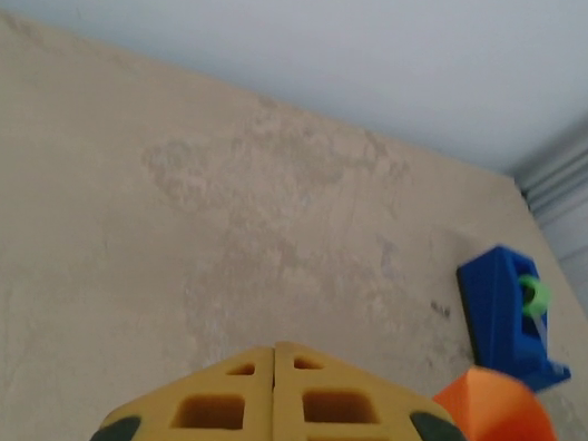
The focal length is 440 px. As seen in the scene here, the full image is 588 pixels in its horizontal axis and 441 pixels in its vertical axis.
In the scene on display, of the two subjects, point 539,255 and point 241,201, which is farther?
point 539,255

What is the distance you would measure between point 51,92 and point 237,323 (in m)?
0.27

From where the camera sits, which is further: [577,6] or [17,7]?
[577,6]

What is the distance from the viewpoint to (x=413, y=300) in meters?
0.49

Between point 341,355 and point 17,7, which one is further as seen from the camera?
point 17,7

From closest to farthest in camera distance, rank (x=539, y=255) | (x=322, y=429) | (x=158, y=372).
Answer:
(x=322, y=429), (x=158, y=372), (x=539, y=255)

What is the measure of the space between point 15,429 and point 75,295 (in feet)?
0.29

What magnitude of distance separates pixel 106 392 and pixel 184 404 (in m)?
0.25

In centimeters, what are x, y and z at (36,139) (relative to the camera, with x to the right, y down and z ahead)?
(-21.4, -6.7, 34.5)

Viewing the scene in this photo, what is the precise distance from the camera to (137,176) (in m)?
0.38

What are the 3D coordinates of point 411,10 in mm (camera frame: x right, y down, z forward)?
(148, -265, 545)

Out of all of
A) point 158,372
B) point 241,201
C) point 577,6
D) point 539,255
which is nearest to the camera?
point 158,372

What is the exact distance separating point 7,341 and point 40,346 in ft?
0.07

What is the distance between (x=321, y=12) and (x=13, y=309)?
456 mm

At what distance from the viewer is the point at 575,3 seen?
580 millimetres

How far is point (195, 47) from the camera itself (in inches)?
20.97

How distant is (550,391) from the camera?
1.729 feet

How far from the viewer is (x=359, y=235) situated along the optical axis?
495 millimetres

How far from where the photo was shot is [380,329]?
0.44 metres

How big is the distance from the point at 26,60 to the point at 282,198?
27.9cm

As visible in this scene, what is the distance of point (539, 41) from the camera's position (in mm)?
623

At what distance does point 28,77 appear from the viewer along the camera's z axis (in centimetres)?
37.3

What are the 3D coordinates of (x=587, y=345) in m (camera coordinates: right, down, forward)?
(0.406, 0.173, 0.625)
